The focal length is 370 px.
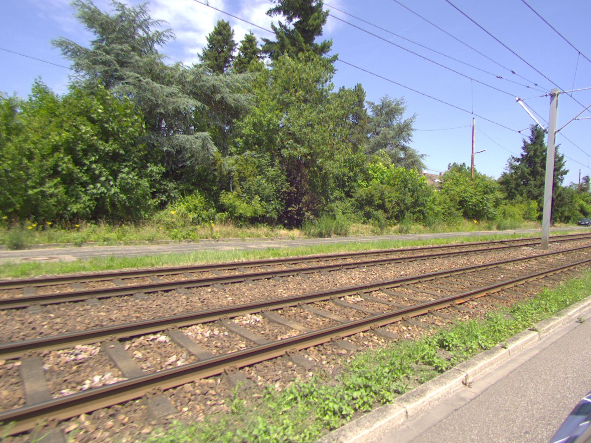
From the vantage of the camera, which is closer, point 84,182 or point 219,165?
point 84,182

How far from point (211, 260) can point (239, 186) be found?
385 inches

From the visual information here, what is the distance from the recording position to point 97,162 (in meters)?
14.6

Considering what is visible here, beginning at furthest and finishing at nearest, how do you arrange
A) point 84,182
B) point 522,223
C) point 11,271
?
1. point 522,223
2. point 84,182
3. point 11,271

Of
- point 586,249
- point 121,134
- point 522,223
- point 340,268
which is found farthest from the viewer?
point 522,223

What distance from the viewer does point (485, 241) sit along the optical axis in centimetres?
1865

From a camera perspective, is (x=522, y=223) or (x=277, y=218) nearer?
(x=277, y=218)

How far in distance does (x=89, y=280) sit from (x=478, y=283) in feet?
27.2

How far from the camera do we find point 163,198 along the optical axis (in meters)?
17.5

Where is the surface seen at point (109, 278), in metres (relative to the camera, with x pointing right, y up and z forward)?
(-3.74, -1.11, 7.42)

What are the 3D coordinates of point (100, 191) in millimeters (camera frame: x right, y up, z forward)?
(-7629, 1144, 14436)

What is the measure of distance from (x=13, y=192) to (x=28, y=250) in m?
2.51

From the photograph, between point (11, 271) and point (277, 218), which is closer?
point (11, 271)

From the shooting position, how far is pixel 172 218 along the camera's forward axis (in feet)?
53.9

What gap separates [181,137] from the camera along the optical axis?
1791 centimetres

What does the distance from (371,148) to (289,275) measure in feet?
141

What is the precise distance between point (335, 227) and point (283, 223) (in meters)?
3.28

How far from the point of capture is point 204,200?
18.3 metres

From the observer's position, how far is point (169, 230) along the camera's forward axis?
16374 mm

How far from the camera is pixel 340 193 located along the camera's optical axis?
103 ft

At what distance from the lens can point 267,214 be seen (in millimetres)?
19821

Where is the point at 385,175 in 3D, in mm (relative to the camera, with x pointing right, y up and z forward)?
(7556, 3725, 30534)

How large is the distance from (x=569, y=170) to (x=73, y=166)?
212 feet
